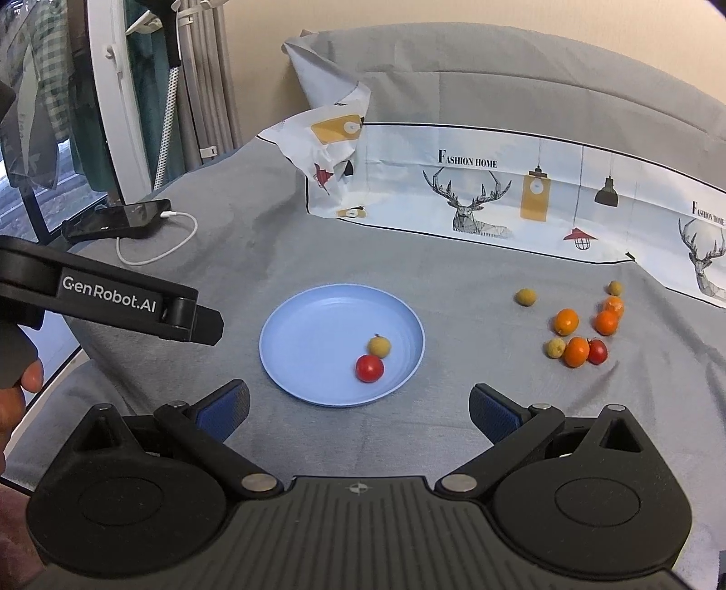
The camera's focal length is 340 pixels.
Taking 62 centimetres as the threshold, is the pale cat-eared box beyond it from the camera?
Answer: no pale cat-eared box in view
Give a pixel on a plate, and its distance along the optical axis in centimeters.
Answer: (x=295, y=336), 42 centimetres
